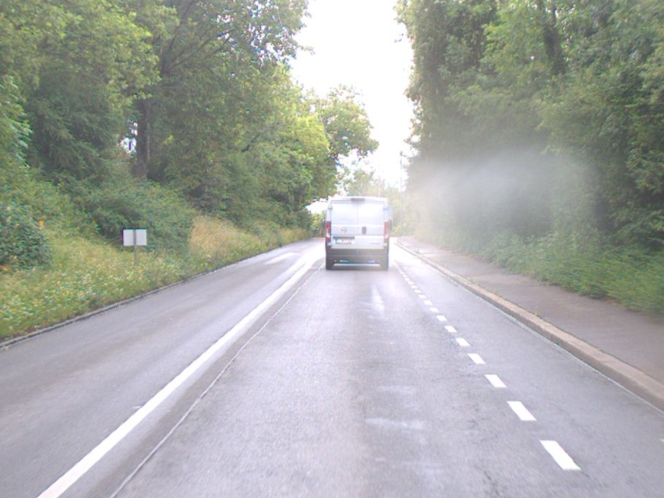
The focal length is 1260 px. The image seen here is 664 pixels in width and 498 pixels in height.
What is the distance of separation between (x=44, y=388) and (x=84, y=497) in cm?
572

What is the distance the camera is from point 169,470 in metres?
7.86

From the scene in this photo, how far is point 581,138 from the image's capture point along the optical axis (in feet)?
83.0

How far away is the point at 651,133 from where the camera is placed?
64.6ft

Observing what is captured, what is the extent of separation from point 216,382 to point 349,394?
4.71 feet

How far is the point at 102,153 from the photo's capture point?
3947cm

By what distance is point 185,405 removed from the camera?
35.1 ft

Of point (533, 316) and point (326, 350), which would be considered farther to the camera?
point (533, 316)

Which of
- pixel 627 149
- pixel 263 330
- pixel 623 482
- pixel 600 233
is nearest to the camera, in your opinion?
pixel 623 482

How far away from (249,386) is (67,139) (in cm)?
2794

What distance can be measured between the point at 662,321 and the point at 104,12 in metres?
25.4

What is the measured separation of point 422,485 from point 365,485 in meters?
0.33

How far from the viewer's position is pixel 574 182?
29.2 meters

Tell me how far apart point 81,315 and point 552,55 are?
1397cm

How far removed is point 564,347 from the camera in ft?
50.9

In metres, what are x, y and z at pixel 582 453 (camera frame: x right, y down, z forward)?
(1.67, 1.30, 8.33)

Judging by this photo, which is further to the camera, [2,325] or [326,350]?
[2,325]

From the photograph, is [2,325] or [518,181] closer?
[2,325]

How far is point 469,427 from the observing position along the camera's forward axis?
372 inches

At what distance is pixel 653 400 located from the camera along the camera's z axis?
1090cm

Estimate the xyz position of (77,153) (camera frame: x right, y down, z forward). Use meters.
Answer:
(-7.63, -2.74, 38.09)

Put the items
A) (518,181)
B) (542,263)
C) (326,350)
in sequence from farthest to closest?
(518,181) → (542,263) → (326,350)

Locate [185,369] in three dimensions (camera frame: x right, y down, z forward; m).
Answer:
(-1.57, 1.23, 13.65)
